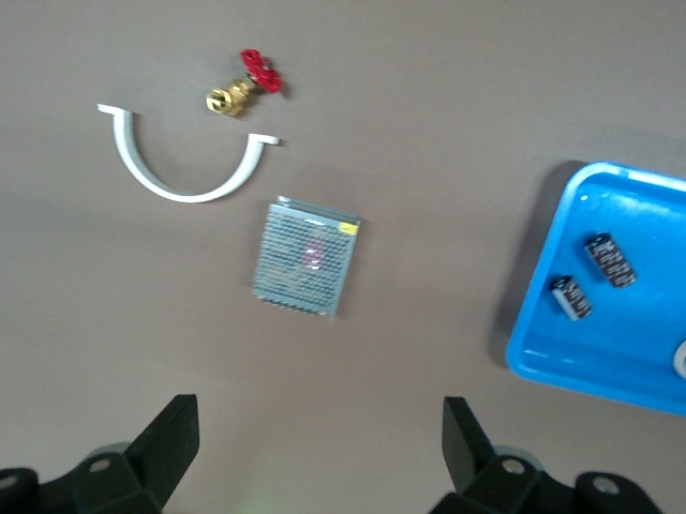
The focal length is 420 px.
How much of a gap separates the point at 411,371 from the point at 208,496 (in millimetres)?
358

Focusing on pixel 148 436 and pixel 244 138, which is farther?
pixel 244 138

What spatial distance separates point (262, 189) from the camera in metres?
0.492

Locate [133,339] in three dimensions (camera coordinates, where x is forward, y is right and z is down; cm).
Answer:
(54.9, -28.3, 10.4)

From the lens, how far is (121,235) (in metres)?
0.514

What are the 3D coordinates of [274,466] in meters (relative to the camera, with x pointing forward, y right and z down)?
(0.587, -0.102, 0.291)

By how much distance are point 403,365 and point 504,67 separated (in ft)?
1.212

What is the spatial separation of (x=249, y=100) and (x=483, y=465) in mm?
453

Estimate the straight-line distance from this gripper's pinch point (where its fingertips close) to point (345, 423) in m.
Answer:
0.430

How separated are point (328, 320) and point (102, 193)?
318mm

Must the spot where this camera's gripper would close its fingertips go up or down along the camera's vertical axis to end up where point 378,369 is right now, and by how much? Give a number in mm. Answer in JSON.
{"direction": "down", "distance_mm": 79}

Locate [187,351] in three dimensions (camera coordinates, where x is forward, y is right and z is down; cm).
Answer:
(54.9, -21.1, 12.0)

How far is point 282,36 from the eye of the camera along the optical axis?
0.450 metres

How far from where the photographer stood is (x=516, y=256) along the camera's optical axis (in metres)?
0.496

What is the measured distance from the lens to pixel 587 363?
1.708ft

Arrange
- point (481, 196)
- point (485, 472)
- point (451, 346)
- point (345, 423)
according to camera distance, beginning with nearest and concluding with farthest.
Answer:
point (485, 472) → point (481, 196) → point (451, 346) → point (345, 423)

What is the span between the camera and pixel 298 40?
450 mm

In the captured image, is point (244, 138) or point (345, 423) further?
point (345, 423)

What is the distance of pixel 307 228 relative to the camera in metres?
0.461

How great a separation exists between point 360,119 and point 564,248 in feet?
0.926

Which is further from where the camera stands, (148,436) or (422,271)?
(422,271)

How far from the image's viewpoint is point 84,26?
45.8 cm

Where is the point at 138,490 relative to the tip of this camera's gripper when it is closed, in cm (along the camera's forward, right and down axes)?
(-7.6, -3.4, -1.3)

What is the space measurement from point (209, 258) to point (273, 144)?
0.164 m

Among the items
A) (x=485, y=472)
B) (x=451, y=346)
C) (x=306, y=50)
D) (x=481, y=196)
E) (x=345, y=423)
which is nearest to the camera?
(x=485, y=472)

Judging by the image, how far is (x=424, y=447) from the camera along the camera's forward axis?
0.566 meters

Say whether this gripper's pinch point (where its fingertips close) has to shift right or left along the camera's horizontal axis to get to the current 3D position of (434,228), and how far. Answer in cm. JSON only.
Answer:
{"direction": "right", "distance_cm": 11.5}
